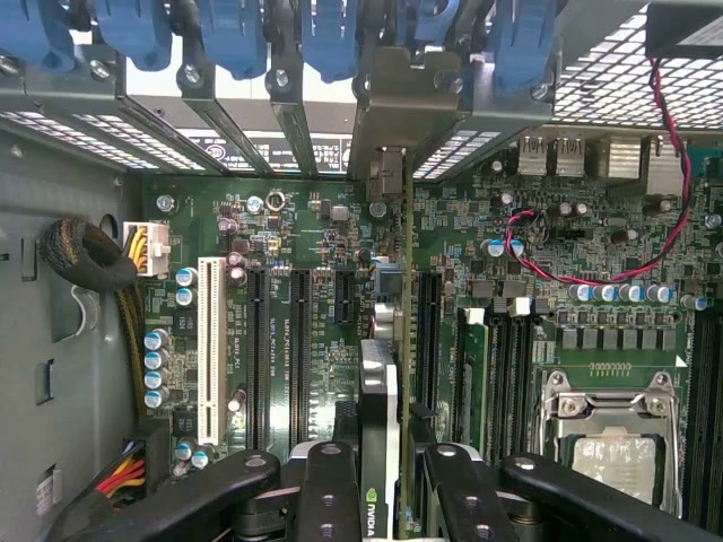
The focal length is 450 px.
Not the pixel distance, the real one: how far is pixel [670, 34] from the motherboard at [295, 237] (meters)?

0.160 m.

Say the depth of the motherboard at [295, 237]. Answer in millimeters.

213 mm.

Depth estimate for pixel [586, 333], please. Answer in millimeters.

220 mm.

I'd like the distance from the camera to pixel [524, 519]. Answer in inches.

3.6 in.

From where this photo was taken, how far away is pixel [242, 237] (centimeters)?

21.1 cm.

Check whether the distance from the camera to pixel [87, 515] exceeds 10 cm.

Yes.

